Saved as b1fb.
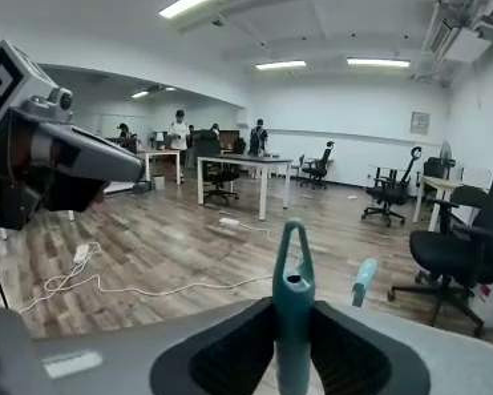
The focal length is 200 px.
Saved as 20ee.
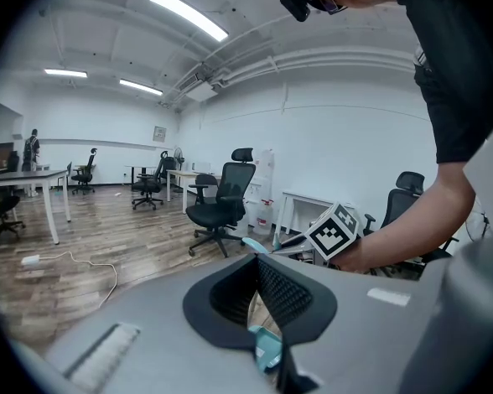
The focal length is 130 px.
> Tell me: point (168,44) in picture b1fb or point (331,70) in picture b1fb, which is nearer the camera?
Point (168,44) in picture b1fb is closer.
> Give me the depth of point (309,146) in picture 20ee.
The camera is 1.74 m from point (309,146) in picture 20ee.
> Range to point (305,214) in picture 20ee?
About 1.86 m.
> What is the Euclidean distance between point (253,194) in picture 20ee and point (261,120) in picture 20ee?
That's roughly 1.43 m.
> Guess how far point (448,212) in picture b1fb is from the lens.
Point (448,212) in picture b1fb sits about 0.94 m away.
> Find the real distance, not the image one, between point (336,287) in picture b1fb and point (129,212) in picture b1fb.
Around 2.75 m.
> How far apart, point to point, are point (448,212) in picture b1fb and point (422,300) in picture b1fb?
Roughly 0.65 m in a straight line.
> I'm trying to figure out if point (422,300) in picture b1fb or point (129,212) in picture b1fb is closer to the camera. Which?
Point (422,300) in picture b1fb.
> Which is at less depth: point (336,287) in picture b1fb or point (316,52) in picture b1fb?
Point (336,287) in picture b1fb, by the look of it.
